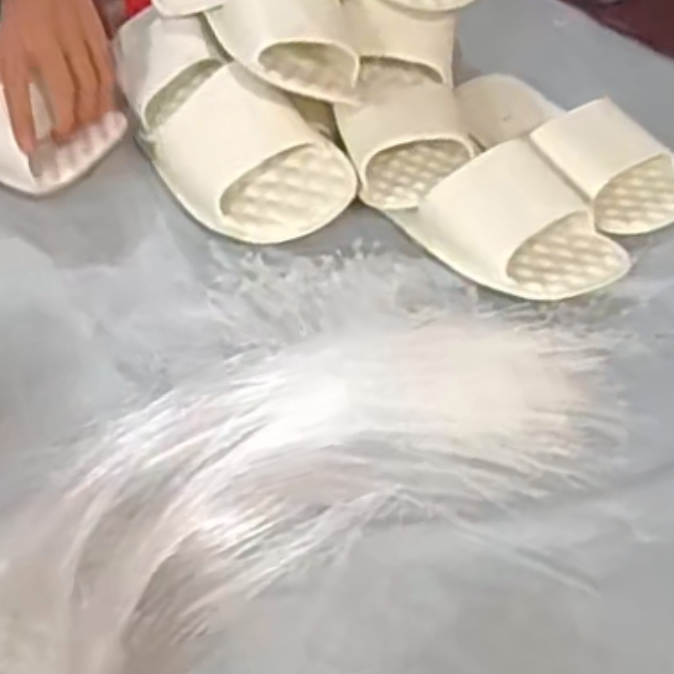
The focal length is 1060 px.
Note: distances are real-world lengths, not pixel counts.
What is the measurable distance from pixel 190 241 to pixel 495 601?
356mm

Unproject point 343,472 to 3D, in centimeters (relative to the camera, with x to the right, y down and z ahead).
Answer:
(0.3, 7.7, 60.9)

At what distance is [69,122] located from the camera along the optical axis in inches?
31.61

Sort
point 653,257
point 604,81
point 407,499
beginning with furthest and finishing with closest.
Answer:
point 604,81 → point 653,257 → point 407,499

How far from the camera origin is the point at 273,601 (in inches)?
22.16

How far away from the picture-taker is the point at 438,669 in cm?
53.4

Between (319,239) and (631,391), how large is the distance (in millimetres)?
247

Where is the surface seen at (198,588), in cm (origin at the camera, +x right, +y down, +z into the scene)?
(-7.3, 13.2, 56.3)

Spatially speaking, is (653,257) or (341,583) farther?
(653,257)

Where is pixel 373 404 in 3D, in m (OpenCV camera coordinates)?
(0.022, 0.040, 0.632)

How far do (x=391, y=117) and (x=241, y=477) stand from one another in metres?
0.353

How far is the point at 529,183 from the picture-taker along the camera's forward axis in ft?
2.463

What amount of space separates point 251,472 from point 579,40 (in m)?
0.582

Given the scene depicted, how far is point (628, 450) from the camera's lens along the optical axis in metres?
0.610

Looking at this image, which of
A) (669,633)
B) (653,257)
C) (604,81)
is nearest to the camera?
(669,633)

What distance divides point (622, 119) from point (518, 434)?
1.013 feet

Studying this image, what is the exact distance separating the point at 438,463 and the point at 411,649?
11.1 centimetres

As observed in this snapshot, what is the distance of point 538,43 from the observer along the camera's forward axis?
99.7cm

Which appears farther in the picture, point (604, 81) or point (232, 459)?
point (604, 81)

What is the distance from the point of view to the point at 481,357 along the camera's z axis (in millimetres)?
650

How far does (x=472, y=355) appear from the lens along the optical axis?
65.2 centimetres

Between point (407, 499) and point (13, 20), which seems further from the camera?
point (13, 20)

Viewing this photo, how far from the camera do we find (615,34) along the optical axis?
0.969m
